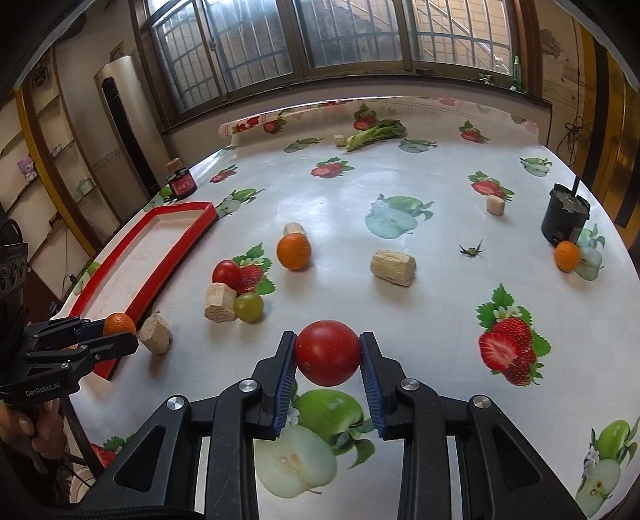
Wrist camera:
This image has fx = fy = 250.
Query: Distance between the surface at (475, 377) and the leafy greens at (374, 134) please
[centimeters] A rough figure will do. Answer in a sentence.
Result: They're about 48 centimeters apart.
Query: The cork block at (156, 334) — depth (centimeters)? A rough figure will do. Answer in a sentence.
Result: The cork block at (156, 334) sits about 19 centimeters away.
Query: camera distance: the leafy greens at (374, 134) less than the surface at (475, 377)? (yes/no)
Result: No.
